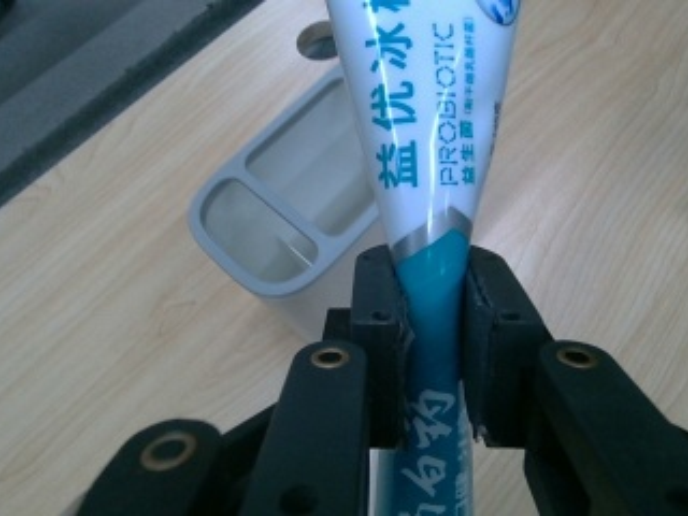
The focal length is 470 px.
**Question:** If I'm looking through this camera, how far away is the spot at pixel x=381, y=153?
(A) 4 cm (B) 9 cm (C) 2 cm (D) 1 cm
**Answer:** B

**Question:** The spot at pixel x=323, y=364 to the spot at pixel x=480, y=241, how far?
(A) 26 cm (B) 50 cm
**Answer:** A

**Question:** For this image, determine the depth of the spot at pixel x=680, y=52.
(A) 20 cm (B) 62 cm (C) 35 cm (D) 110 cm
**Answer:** C

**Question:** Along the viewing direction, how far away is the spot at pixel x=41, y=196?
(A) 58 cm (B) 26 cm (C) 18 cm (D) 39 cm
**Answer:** D

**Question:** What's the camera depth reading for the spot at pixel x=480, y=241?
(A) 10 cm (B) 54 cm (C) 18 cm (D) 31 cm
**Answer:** D

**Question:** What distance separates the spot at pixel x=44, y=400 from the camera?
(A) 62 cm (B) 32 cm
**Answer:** B

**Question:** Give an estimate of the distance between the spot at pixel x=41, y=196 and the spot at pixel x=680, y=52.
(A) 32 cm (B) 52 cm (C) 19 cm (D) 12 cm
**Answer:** B

